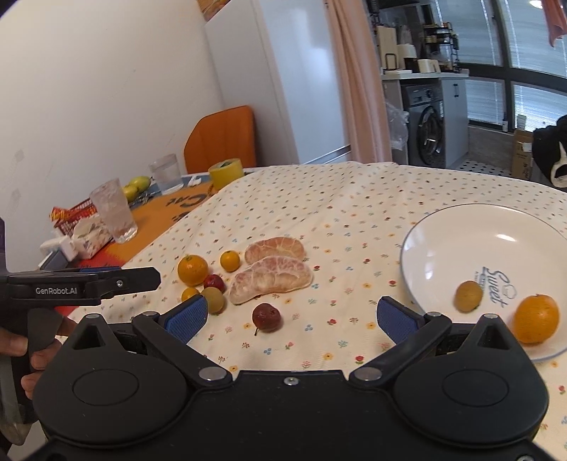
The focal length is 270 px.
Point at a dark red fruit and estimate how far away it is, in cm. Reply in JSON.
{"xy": [266, 317], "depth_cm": 22.0}
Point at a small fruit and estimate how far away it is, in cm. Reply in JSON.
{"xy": [215, 300], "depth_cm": 25.5}
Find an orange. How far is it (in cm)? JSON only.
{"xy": [191, 268], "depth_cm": 29.6}
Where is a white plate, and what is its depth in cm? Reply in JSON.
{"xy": [457, 244], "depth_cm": 24.4}
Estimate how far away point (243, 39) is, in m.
0.892
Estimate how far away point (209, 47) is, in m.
1.104
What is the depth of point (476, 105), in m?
1.911
